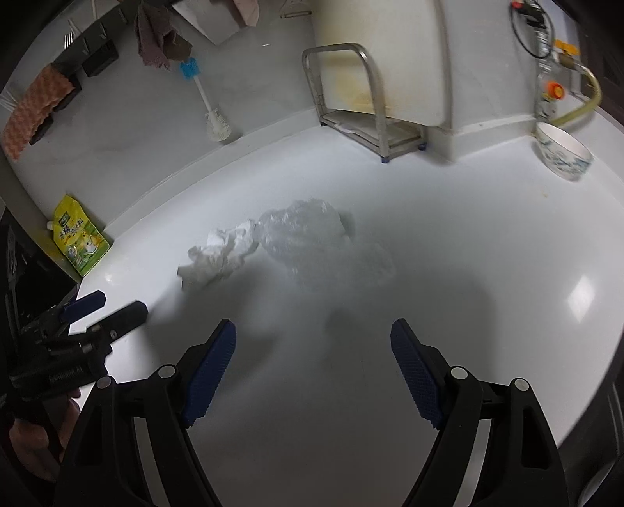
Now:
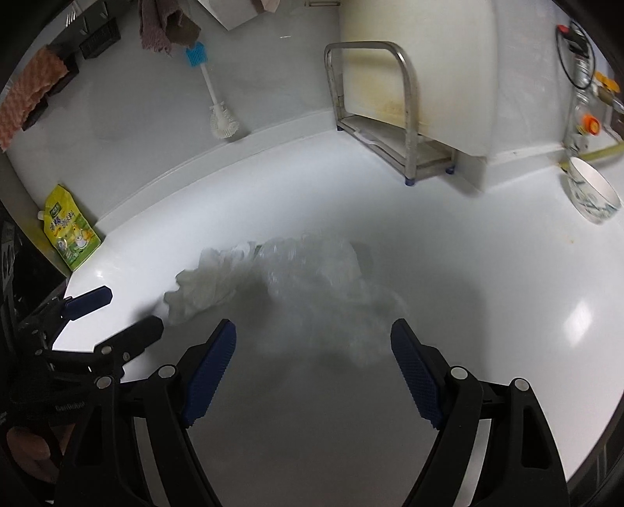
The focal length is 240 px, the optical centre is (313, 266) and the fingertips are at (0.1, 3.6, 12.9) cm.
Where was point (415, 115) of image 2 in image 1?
[381, 101]
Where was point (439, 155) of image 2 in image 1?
[410, 134]
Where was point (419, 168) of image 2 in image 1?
[392, 147]
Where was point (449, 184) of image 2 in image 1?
[422, 158]
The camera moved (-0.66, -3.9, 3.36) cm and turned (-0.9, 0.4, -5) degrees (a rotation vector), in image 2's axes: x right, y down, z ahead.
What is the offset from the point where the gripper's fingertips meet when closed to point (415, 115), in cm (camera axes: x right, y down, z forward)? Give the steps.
Same point in image 1: (381, 101)
Lens distortion: too large to triangulate
Depth by eye: about 18.8 cm
Right of the camera: about 10.1 cm
Down from the camera: about -14.9 cm
Offset = (right, down, depth) - fingertips = (10.1, -14.9, 18.8) - (0.1, 3.6, 12.9) = (10.0, -18.5, 5.9) cm
Between the fingers? no
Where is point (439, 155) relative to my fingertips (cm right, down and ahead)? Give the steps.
Same point in image 1: (410, 134)
Lens distortion: too large to triangulate
Depth by eye: about 25.2 cm
Right of the camera: about 16.1 cm
Down from the camera: about -14.2 cm
Offset = (right, down, depth) - fingertips = (16.1, -14.2, 25.2) - (0.1, 3.6, 12.9) = (16.0, -17.8, 12.3) cm
Between the fingers? no
